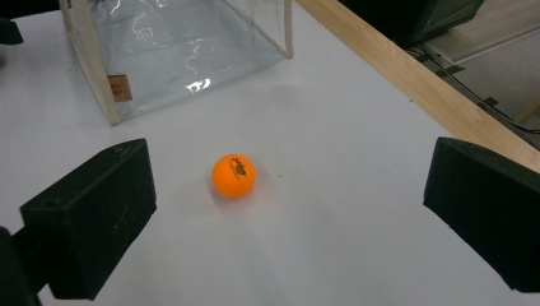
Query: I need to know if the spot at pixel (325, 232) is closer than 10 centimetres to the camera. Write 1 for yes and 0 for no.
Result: 0
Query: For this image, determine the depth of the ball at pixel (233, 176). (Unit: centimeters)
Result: 23.8 centimetres.
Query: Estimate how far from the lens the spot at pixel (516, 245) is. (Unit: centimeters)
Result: 6.4 centimetres.
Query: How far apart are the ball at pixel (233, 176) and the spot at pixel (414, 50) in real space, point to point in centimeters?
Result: 166.0 centimetres.
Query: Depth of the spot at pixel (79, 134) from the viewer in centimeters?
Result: 30.0 centimetres.
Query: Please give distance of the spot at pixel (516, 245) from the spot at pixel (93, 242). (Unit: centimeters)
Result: 9.6 centimetres.
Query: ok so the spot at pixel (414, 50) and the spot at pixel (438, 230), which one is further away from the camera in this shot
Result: The spot at pixel (414, 50).
